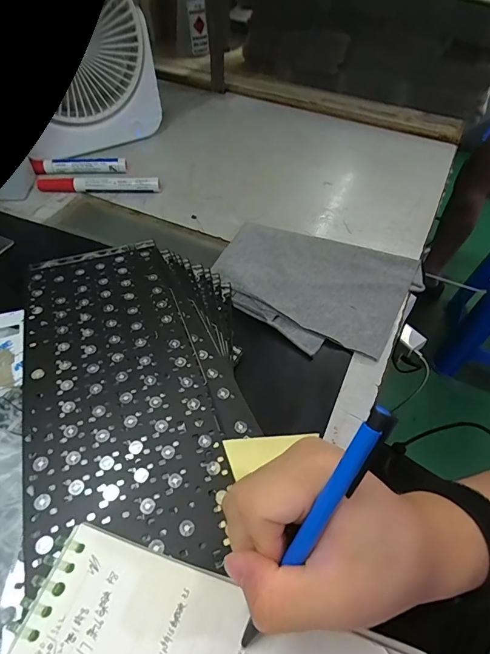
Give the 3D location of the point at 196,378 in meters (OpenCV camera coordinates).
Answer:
(-0.036, 0.038, 0.294)

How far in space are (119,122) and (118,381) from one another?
1.306 ft

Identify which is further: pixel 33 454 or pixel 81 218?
pixel 81 218

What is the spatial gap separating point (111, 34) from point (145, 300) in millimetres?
347

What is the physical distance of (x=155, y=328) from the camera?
1.063ft

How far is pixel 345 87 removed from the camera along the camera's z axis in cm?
68.3

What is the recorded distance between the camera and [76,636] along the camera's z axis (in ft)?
0.610

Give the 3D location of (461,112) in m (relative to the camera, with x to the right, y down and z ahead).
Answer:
(0.354, -0.351, 0.644)

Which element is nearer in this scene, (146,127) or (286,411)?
(286,411)

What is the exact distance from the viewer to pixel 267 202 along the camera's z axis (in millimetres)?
459

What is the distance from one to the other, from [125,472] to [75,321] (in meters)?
0.141

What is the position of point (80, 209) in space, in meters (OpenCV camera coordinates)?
(-0.188, -0.135, 0.450)

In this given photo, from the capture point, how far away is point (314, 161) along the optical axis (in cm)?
51.7

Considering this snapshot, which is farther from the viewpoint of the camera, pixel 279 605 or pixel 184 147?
pixel 184 147

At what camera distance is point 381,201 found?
0.467 meters

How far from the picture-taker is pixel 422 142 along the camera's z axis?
1.899 feet

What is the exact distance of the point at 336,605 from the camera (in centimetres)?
16.3

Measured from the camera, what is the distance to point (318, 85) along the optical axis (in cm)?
70.8

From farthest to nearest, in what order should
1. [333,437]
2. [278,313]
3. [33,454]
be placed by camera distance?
[278,313], [333,437], [33,454]

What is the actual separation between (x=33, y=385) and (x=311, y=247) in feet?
0.915

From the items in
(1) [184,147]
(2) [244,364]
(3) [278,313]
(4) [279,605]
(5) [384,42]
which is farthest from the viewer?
(5) [384,42]

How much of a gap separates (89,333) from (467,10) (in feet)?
2.247

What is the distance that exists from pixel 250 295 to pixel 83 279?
156 mm
